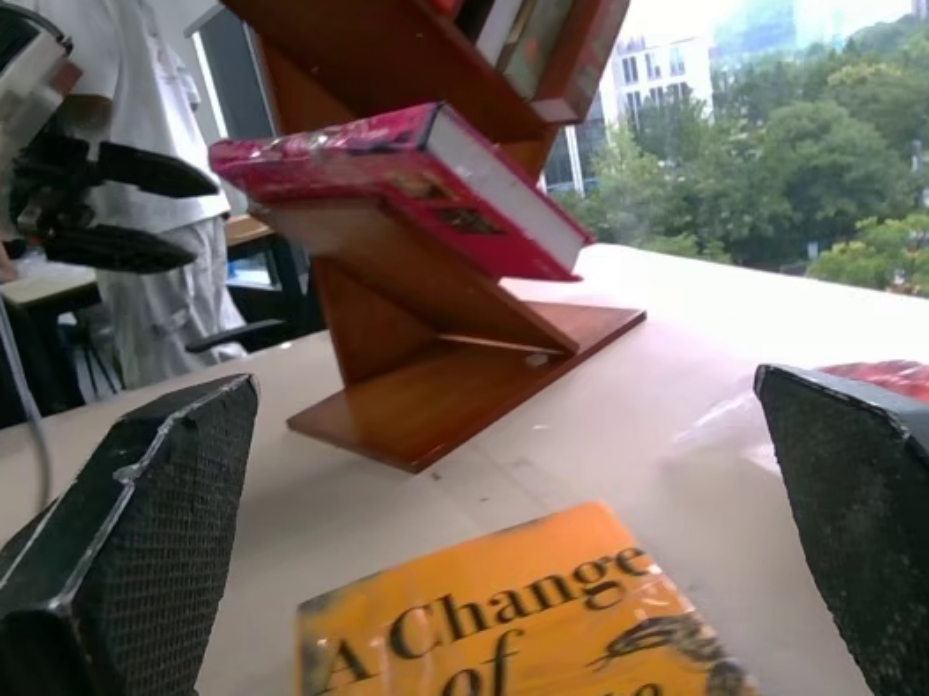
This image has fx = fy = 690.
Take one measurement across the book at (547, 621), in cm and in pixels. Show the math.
True span ≈ 15.5 cm
Opposite edges: (297, 621), (704, 621)
Span in pixels = 704 - 297 = 407 px
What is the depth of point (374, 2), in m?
0.412
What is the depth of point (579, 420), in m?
0.420
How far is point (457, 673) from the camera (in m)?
0.228
